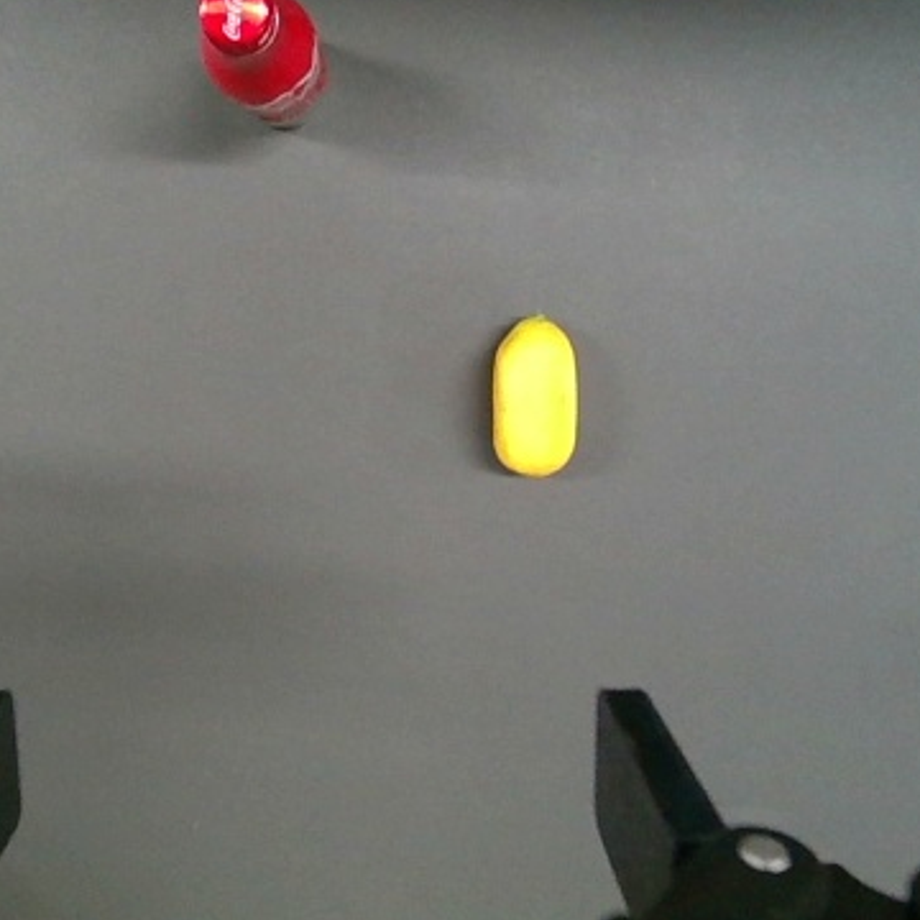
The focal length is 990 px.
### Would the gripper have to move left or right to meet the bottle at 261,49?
I'd say left.

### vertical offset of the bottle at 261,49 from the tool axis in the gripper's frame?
You'd move 14.9 cm up.

